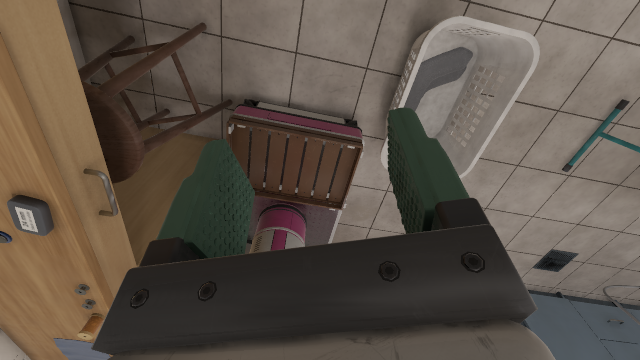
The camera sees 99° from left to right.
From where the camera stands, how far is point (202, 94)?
1234 millimetres

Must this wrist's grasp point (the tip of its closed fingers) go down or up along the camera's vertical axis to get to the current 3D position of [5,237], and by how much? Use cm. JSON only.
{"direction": "down", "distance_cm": 11.0}

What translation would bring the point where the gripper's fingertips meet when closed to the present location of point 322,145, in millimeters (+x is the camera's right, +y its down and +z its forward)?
(13, -126, 961)

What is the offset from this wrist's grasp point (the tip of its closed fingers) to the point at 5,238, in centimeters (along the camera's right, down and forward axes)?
(-53.5, 11.1, 33.7)

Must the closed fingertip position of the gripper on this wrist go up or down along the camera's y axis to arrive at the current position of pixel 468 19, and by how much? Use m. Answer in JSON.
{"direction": "up", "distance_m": 0.467}

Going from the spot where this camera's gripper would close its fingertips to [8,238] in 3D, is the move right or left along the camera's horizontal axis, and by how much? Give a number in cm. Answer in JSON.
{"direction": "left", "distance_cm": 53.3}

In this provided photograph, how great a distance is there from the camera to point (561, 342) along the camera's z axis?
168.7 cm

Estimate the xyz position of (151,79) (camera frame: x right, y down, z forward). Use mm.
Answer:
(-740, -441, 1201)

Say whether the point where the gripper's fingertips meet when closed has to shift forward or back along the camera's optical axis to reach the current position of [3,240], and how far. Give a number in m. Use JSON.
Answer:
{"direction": "forward", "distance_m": 0.338}

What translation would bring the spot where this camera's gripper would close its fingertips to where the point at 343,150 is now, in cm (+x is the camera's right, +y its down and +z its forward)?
(9.7, -10.6, 95.5)

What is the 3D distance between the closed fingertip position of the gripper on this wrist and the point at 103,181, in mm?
521

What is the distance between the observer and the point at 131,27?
3.552 ft

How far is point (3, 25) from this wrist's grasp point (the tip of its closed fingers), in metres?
0.44

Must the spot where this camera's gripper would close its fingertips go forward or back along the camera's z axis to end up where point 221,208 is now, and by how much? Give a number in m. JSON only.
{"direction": "back", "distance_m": 0.024}

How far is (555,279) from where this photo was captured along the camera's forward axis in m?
1.97

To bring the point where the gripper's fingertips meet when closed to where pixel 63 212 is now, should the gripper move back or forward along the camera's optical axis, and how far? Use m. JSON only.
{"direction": "forward", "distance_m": 0.310}

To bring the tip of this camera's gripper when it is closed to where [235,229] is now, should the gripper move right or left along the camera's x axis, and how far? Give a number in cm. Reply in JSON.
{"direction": "left", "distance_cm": 3.2}
